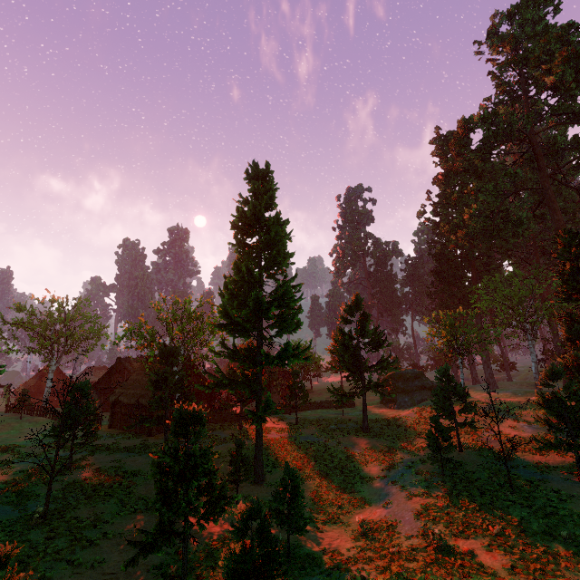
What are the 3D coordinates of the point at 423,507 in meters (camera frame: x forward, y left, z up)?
(15.14, -6.98, -11.38)

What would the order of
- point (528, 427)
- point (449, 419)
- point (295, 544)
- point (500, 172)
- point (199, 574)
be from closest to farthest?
1. point (199, 574)
2. point (295, 544)
3. point (449, 419)
4. point (528, 427)
5. point (500, 172)

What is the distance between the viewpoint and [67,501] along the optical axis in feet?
52.7

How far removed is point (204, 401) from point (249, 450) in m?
12.2

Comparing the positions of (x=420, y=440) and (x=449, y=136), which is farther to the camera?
(x=449, y=136)

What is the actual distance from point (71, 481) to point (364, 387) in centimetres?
2418

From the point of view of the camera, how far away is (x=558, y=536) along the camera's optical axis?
1180cm

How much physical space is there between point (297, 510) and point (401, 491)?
878 cm

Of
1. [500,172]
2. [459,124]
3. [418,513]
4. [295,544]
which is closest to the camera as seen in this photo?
[295,544]

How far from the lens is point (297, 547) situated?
13.4 m

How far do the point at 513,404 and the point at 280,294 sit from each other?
2778 centimetres

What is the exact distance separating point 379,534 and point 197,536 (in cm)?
880

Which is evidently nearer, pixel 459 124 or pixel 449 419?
pixel 449 419

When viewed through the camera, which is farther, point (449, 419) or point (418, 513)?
point (449, 419)

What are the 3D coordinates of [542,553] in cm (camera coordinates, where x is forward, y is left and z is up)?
(1096, -954, -995)

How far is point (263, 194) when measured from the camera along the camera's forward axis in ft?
77.6

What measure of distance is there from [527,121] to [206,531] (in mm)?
52038

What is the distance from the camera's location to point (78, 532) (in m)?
13.3

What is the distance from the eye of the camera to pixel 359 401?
4722cm

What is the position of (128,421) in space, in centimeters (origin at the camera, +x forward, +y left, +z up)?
(3195, 1782, -1453)

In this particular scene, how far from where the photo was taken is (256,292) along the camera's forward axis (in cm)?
1953

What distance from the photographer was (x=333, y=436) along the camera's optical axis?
28.8 metres

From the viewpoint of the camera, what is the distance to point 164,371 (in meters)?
23.0
